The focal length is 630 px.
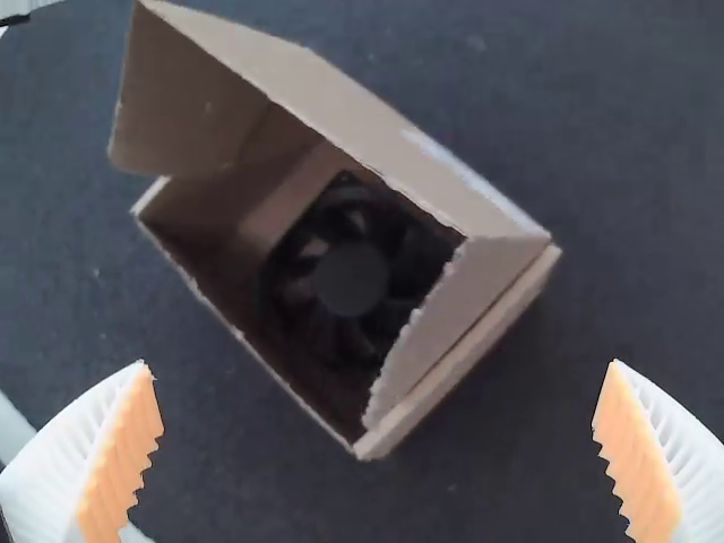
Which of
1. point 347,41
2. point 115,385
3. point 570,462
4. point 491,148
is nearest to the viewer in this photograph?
point 115,385

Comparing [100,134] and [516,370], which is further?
[100,134]

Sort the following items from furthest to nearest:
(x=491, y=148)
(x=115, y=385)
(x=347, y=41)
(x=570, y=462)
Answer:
(x=347, y=41), (x=491, y=148), (x=570, y=462), (x=115, y=385)

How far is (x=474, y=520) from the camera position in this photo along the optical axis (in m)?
0.323

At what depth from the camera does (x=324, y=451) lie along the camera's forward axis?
1.136ft

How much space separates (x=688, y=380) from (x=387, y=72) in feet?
0.918

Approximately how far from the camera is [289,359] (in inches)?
12.71

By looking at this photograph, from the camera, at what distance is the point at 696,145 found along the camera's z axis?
0.357 meters

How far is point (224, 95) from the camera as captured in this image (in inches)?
11.73

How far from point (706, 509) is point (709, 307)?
0.290m

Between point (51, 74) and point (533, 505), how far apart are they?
1.680 feet

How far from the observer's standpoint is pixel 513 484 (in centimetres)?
32.5

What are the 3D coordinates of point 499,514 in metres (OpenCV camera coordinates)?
(0.072, 0.128, 0.322)

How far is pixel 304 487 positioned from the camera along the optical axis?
342 millimetres

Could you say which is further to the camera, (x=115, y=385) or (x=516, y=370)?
(x=516, y=370)

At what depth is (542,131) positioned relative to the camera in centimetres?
37.5

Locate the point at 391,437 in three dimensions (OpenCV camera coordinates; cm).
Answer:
(1.0, 6.9, 27.5)

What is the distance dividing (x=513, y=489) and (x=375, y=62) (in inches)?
11.41

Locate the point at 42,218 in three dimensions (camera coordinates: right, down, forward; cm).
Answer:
(-25.5, -5.2, 42.0)

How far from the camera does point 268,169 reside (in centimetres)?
38.2

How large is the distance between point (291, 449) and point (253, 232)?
0.443 feet

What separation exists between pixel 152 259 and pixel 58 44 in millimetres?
266

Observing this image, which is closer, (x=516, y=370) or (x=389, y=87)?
(x=516, y=370)
